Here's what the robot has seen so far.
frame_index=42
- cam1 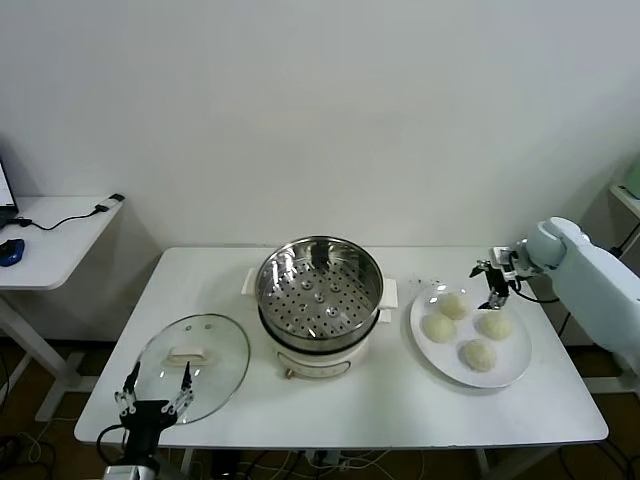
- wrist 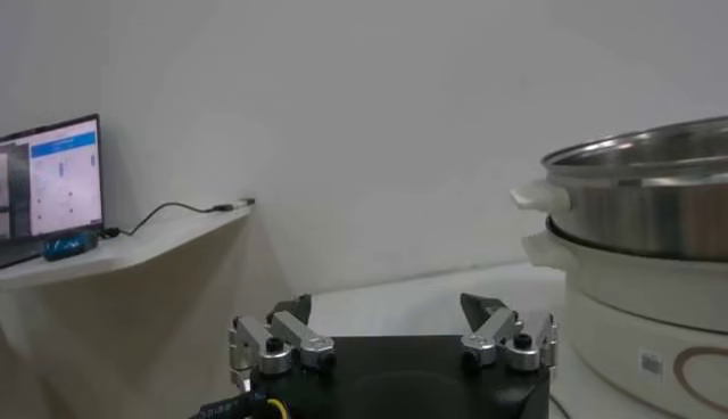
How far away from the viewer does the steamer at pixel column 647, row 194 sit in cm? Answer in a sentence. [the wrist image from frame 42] I'd say 27.7 cm.
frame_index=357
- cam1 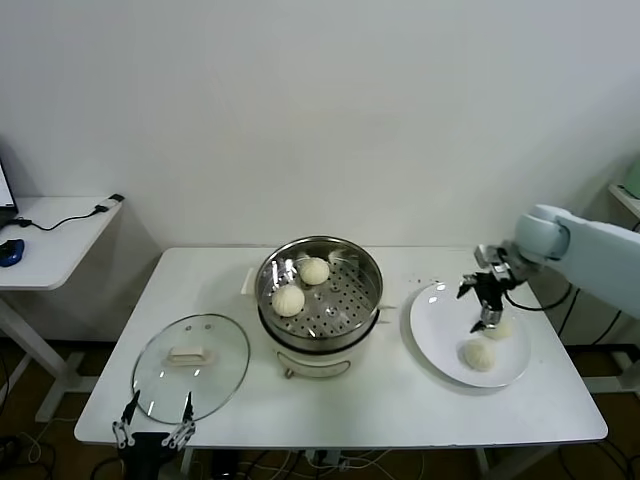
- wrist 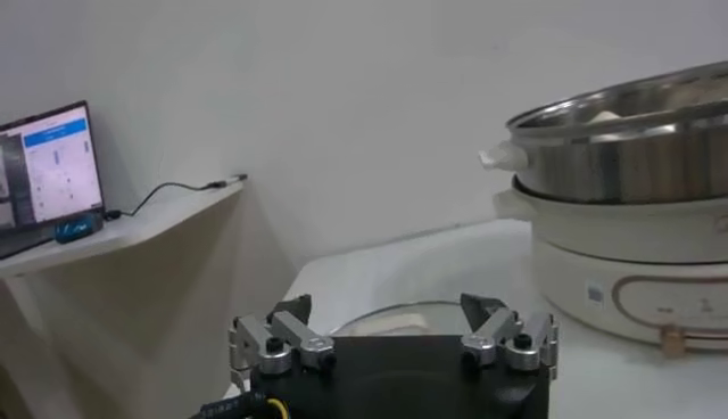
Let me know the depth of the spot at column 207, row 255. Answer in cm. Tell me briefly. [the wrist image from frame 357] 87.0 cm, roughly.
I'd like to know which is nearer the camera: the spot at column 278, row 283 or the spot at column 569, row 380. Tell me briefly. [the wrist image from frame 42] The spot at column 569, row 380.
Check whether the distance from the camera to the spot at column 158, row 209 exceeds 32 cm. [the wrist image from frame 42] Yes
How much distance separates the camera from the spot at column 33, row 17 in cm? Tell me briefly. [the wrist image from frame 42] Depth: 76.0 cm.
